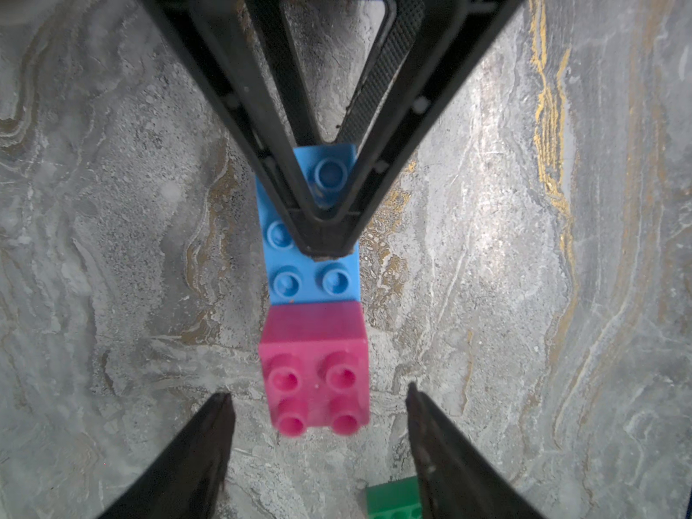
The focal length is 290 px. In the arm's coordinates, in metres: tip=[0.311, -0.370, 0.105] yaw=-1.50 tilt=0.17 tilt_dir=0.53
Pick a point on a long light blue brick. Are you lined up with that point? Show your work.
Long light blue brick: at (312, 274)
Spot straight below the gripper: (321, 410)
Error right in the image ≈ -0.004 m
Error up in the image ≈ 0.041 m
Image right, in the arm's axes = (cos(yaw), sin(yaw)) = (cos(-1.50), sin(-1.50)) = (0.071, -0.997)
Image up, in the arm's axes = (-sin(yaw), cos(yaw)) = (0.997, 0.071)
Move = error right × image right + error up × image up = -0.004 × (0.071, -0.997) + 0.041 × (0.997, 0.071) = (0.041, 0.007) m
Target = tip + move = (0.311, -0.370) + (0.041, 0.007) = (0.352, -0.363) m
Length of the move = √(0.041² + 0.007²) = 0.042 m
Lined up (within 0.02 m)? 0.042 ≥ 0.02, so no
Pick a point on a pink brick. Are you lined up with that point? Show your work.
Pink brick: at (313, 386)
Spot straight below the gripper: (321, 410)
Error right in the image ≈ -0.002 m
Error up in the image ≈ 0.018 m
Image right, in the arm's axes = (cos(yaw), sin(yaw)) = (cos(-1.50), sin(-1.50)) = (0.071, -0.997)
Image up, in the arm's axes = (-sin(yaw), cos(yaw)) = (0.997, 0.071)
Move = error right × image right + error up × image up = -0.002 × (0.071, -0.997) + 0.018 × (0.997, 0.071) = (0.018, 0.003) m
Target = tip + move = (0.311, -0.370) + (0.018, 0.003) = (0.329, -0.367) m
Length of the move = √(0.018² + 0.003²) = 0.018 m
Lined up (within 0.02 m)? 0.018 < 0.02, so yes
